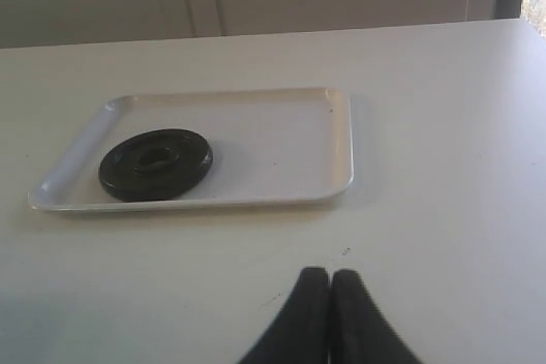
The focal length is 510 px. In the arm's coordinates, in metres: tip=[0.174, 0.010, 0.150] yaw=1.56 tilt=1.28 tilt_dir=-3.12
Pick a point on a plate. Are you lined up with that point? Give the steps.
Plate: at (156, 163)
Where the gripper would land if lowered straight down: below the picture
Gap right in the picture ≈ -0.156 m
Gap up in the picture ≈ 0.264 m
Picture right, in the arm's axes = (cos(yaw), sin(yaw)) = (cos(1.56), sin(1.56)) = (0.011, 1.000)
Picture up, in the arm's axes = (-sin(yaw), cos(yaw)) = (-1.000, 0.011)
Move = gap right · picture right + gap up · picture up = -0.156 · (0.011, 1.000) + 0.264 · (-1.000, 0.011) = (-0.266, -0.153) m
Goal = tip + move = (0.174, 0.010) + (-0.266, -0.153) = (-0.092, -0.143) m
Distance to move = √((-0.266)² + (-0.153)²) = 0.307 m
Lined up (within 0.02 m)? 0.307 ≥ 0.02, so no
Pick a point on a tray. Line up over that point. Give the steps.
Tray: at (301, 138)
Where the gripper would land if lowered straight down: below the picture
Gap right in the picture ≈ -0.040 m
Gap up in the picture ≈ 0.320 m
Picture right, in the arm's axes = (cos(yaw), sin(yaw)) = (cos(1.56), sin(1.56)) = (0.011, 1.000)
Picture up, in the arm's axes = (-sin(yaw), cos(yaw)) = (-1.000, 0.011)
Move = gap right · picture right + gap up · picture up = -0.040 · (0.011, 1.000) + 0.320 · (-1.000, 0.011) = (-0.320, -0.036) m
Goal = tip + move = (0.174, 0.010) + (-0.320, -0.036) = (-0.146, -0.026) m
Distance to move = √((-0.320)² + (-0.036)²) = 0.322 m
Lined up before moving (within 0.02 m)? 0.322 ≥ 0.02, so no
